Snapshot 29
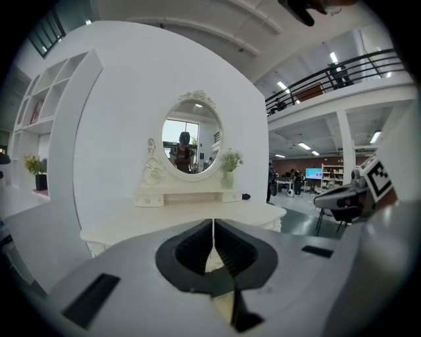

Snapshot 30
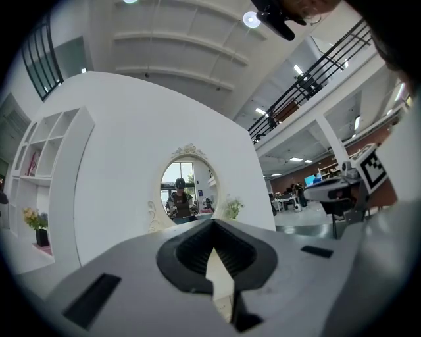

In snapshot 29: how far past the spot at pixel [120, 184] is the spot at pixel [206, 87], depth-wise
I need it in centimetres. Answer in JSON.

{"estimate_cm": 21.4}

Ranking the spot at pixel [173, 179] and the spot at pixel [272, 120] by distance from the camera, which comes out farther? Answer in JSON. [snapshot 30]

{"estimate": "spot at pixel [272, 120]"}

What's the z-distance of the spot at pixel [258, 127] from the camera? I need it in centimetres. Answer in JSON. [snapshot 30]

{"estimate_cm": 351.2}

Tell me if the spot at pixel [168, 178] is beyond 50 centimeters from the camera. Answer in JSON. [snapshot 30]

{"estimate": true}

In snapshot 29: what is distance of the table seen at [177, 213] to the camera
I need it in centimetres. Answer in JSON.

{"estimate_cm": 45.6}

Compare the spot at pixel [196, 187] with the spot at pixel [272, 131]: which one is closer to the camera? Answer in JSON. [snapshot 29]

{"estimate": "spot at pixel [196, 187]"}

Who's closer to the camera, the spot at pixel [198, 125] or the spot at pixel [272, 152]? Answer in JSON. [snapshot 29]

{"estimate": "spot at pixel [198, 125]"}

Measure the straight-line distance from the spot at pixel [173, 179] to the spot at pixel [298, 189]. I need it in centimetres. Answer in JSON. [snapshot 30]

{"estimate_cm": 661.1}

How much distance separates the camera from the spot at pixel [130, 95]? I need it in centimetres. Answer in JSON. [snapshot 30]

{"estimate_cm": 80.8}

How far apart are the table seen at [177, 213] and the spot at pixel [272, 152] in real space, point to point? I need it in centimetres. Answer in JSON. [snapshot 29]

{"estimate_cm": 596.8}

